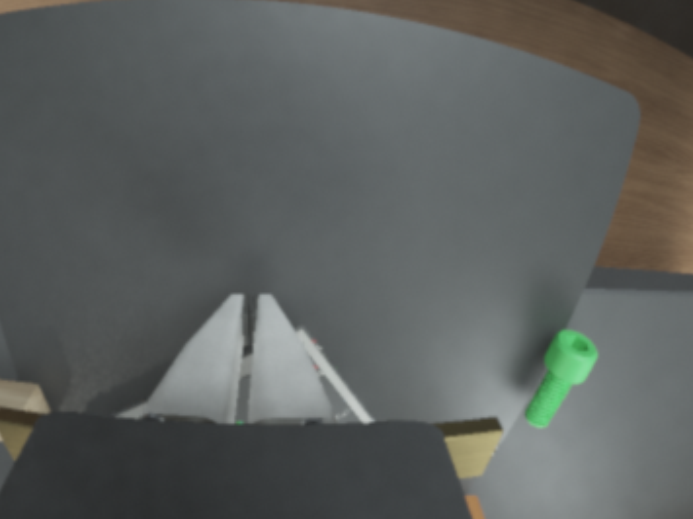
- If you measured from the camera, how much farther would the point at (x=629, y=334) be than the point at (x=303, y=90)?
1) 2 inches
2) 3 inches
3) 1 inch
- 2)
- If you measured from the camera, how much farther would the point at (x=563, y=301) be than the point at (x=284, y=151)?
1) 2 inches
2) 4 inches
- 1)
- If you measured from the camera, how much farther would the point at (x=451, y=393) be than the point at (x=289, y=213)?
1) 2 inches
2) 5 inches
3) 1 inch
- 1)
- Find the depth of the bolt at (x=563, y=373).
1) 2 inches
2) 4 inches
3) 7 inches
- 3)
